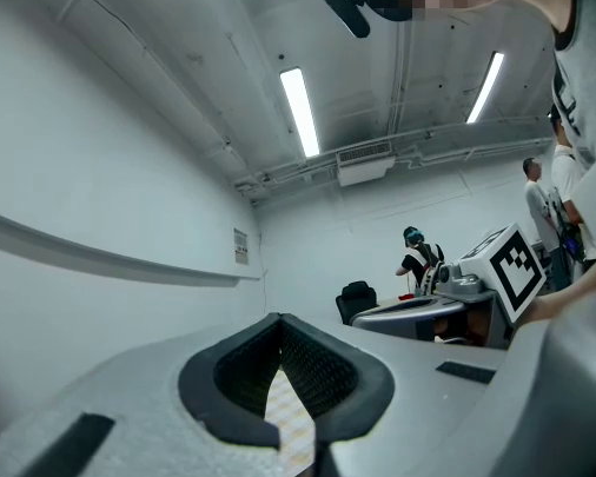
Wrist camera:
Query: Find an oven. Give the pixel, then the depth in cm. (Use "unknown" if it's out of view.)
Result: unknown
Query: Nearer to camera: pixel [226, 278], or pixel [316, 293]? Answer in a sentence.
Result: Pretty sure it's pixel [226, 278].
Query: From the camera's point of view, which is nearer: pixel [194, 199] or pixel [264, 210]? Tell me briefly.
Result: Going with pixel [194, 199].
